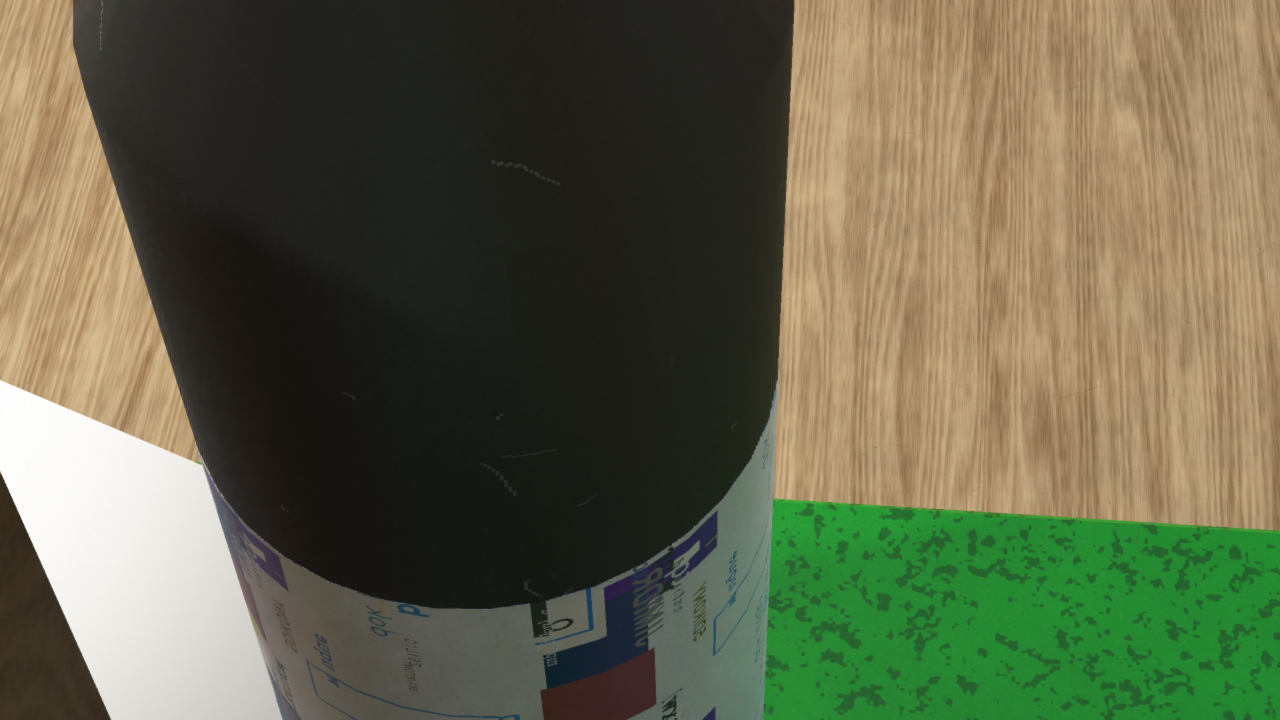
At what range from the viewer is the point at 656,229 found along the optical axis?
27.4cm

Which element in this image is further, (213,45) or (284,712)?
(284,712)

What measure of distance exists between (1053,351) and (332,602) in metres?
1.19

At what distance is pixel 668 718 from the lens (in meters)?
0.37

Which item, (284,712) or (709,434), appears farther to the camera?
(284,712)

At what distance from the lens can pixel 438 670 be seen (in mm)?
342

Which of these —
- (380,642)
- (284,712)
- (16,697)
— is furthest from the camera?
(284,712)

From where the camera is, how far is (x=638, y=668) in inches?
13.94

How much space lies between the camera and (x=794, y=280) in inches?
59.79

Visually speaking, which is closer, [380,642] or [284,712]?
[380,642]

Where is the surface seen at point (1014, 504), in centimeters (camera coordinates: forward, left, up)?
(141.8, -22.4, -8.6)

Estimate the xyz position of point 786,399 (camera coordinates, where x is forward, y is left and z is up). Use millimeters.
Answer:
(1465, -90, -24)

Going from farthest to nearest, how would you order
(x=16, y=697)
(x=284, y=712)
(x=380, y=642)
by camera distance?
(x=284, y=712) > (x=380, y=642) > (x=16, y=697)

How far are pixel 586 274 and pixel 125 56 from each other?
0.06 meters

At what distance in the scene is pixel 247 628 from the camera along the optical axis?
19.80 inches

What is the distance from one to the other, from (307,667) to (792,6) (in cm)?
13.7

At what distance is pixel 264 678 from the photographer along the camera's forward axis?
0.50 metres

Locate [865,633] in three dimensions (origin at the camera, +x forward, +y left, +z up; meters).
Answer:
(0.502, -0.048, -0.058)

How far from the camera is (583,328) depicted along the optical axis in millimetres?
280

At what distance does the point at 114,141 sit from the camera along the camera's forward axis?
0.28 metres

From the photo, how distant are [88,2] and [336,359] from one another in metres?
0.05

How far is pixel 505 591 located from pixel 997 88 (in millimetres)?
1330

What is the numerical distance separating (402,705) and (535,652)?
0.090ft
